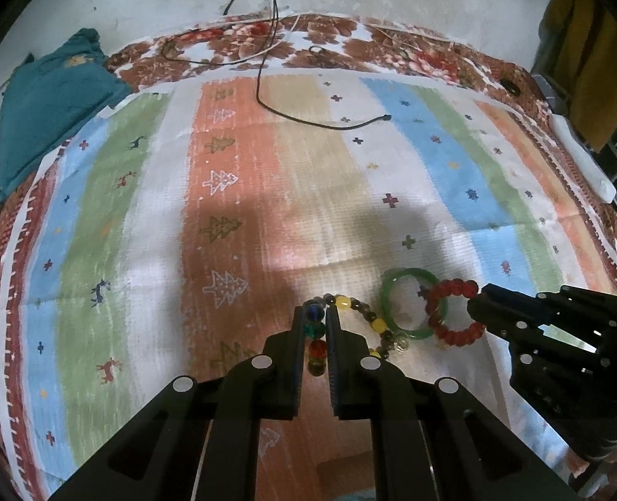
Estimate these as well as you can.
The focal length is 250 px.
The point at x=476, y=394 vs the point at x=364, y=106, which is nearer the lens?
The point at x=476, y=394
Say which is nearer to the lens: the point at x=304, y=399 or the point at x=360, y=158.
The point at x=304, y=399
Camera-to-point at x=203, y=324 range?
7.9 inches
When you look at this photo, can you tell me which of the two, the point at x=522, y=352 or the point at x=427, y=81, is positioned farther away from the camera that took it?
The point at x=427, y=81
How far apart, point to point, are the point at x=522, y=352 and the point at x=203, y=324?
9.1 inches
From the point at x=476, y=394, how far is the point at x=304, y=399?
6.9 inches
Can you estimate how far the point at x=427, y=81 is from the point at x=364, y=106?
11.9 inches
